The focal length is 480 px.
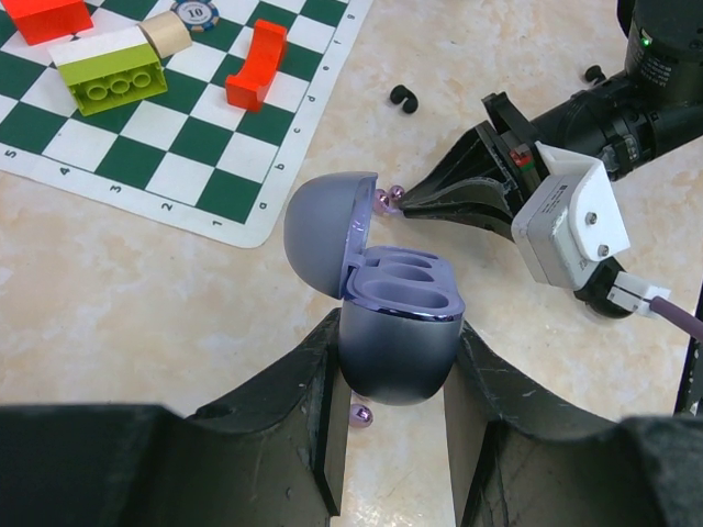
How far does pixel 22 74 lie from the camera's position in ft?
1.241

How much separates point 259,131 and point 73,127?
133mm

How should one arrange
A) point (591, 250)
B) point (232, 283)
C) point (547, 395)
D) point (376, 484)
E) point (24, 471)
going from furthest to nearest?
1. point (232, 283)
2. point (376, 484)
3. point (591, 250)
4. point (547, 395)
5. point (24, 471)

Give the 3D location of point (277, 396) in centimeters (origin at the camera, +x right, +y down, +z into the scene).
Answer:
(-1.2, 2.3, 8.2)

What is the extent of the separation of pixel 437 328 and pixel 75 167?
34.3 centimetres

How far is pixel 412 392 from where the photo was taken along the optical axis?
0.100m

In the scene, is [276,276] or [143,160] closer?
[276,276]

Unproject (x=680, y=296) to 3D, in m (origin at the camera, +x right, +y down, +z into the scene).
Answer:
(0.278, 0.028, 0.375)

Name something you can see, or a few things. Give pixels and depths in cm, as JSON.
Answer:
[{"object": "pale purple charging case", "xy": [395, 329], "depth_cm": 9.4}]

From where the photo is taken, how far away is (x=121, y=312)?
0.316m

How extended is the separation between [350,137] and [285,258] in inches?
4.82

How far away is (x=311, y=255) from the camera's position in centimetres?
9.9

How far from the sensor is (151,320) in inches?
12.46

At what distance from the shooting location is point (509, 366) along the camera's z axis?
0.095 metres

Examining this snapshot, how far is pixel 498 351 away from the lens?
13.23 inches

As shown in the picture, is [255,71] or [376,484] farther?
[255,71]

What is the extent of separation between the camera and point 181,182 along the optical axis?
35.8cm

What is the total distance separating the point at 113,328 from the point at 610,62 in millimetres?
527
